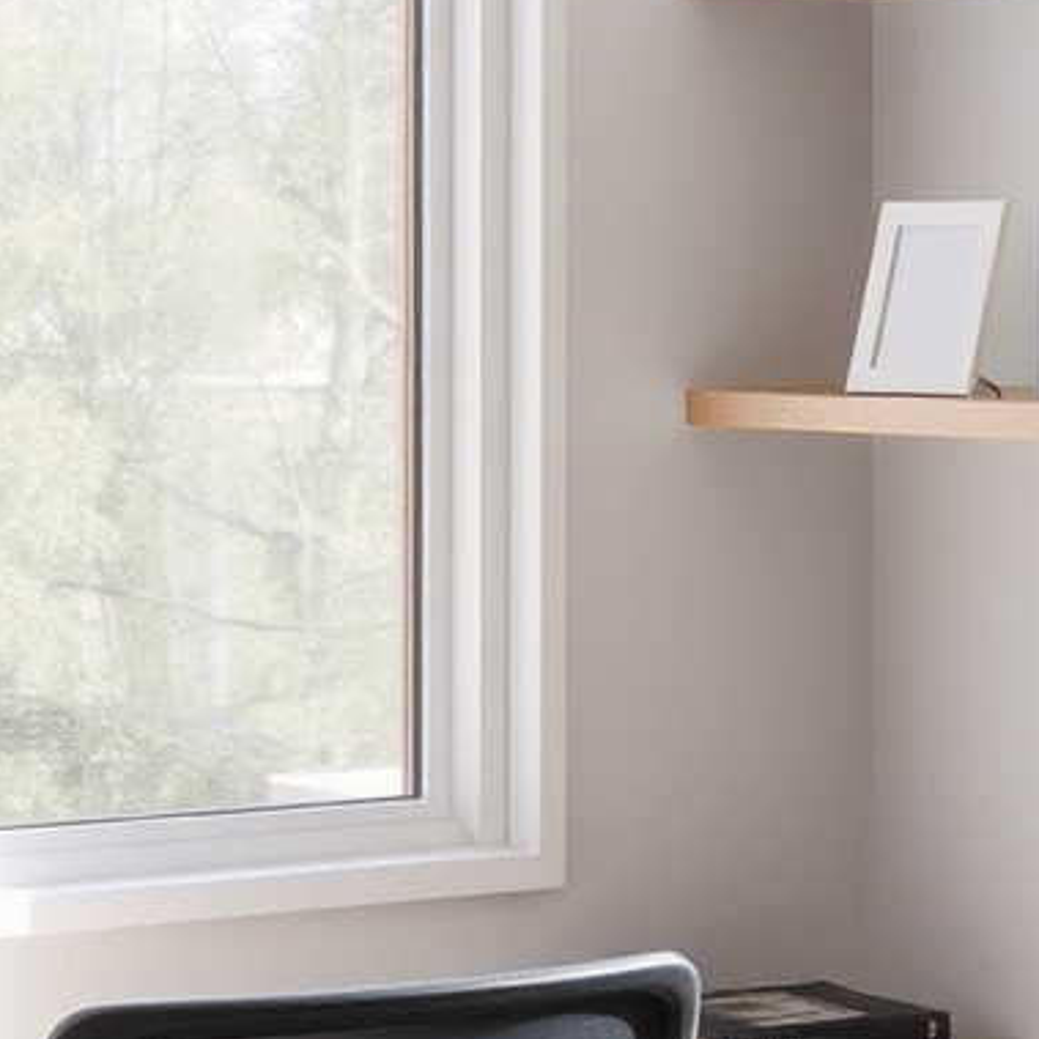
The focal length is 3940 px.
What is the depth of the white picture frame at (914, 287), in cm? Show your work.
Opposite edges: (944, 201), (910, 393)
True size: about 17.6 cm
Size in pixels = sqrt((944 - 910)^2 + (393 - 201)^2) = 195 px
Distance = focal length * true size / size in pixels = 3940 * 17.6 / 195 = 355.6 cm
